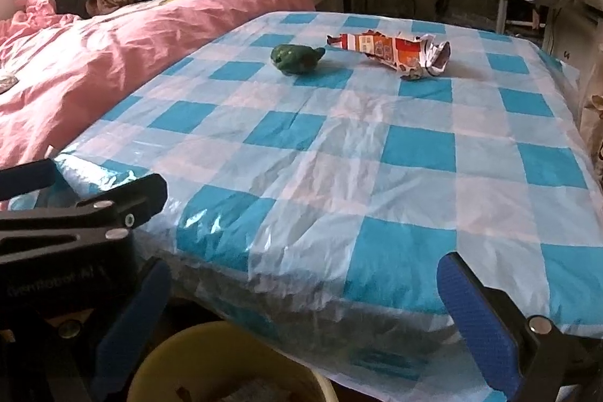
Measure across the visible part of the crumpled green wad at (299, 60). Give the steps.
Real size ≈ 5.5 cm
Opposite edges: (270, 58), (318, 62)
Size in pixels = √((318 - 270)² + (62 - 58)²) = 48 px
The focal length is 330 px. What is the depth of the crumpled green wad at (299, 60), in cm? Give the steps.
Depth = focal length · real size / size in pixels = 330 · 5.5 / 48 = 37.8 cm
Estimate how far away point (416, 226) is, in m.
0.18
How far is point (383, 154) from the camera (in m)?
0.24
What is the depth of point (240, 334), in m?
0.31
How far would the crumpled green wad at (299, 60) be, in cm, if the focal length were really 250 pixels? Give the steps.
Depth = focal length · real size / size in pixels = 250 · 5.5 / 48 = 28.6 cm
